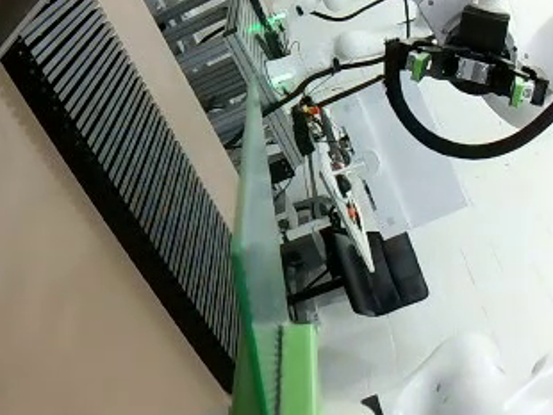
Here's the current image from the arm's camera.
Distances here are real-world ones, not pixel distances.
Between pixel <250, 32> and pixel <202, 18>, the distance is 0.27 metres.
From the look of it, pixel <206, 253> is 0.62 metres from the camera.
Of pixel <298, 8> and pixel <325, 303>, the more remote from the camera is pixel <325, 303>.
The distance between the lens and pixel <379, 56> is 2.31 metres.
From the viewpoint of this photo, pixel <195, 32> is 2.61 metres away.
